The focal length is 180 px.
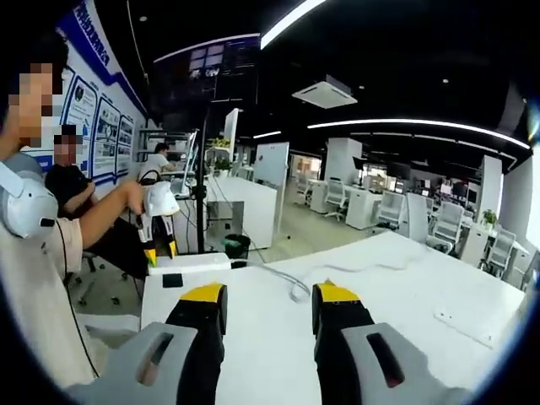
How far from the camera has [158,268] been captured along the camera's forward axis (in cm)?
36.0

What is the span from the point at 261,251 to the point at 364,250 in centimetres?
163.6

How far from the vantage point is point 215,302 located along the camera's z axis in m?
0.08

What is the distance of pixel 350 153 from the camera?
4853mm

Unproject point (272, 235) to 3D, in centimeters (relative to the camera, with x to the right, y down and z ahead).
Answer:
(3.2, 38.9, 223.0)

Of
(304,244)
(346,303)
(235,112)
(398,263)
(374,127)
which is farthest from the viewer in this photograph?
(374,127)

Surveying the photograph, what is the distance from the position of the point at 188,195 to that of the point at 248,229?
1.41 metres

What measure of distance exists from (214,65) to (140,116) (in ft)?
14.98

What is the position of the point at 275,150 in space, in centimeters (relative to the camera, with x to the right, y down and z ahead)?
(8.5, -78.8, 248.7)

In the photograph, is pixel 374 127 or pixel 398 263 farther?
pixel 374 127

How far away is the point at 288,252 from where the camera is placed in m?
2.19

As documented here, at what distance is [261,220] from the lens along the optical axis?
82.09 inches

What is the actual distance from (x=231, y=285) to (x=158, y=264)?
202mm

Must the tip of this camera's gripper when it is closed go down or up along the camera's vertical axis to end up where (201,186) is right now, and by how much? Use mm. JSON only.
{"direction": "up", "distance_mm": 146}

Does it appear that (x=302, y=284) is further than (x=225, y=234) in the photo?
No

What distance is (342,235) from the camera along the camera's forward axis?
9.595 feet

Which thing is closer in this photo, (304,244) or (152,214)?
(152,214)

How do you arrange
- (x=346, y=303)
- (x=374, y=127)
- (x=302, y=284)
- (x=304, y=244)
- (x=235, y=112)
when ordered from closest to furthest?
(x=346, y=303), (x=302, y=284), (x=304, y=244), (x=235, y=112), (x=374, y=127)

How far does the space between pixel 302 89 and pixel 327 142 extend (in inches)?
104.21

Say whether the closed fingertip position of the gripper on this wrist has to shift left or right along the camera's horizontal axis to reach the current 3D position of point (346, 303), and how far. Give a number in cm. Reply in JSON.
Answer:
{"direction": "right", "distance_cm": 2.9}

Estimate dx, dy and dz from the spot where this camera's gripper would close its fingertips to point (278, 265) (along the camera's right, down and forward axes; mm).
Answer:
(13, 121, 372)

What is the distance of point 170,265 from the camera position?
0.39 metres

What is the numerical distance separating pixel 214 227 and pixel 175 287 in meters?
2.42

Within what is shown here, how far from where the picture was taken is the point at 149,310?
243 mm

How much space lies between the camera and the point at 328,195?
3.89m

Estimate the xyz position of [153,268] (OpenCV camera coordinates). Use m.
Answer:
(-0.290, 0.159, 0.353)

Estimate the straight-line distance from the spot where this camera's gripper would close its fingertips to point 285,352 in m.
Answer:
0.20
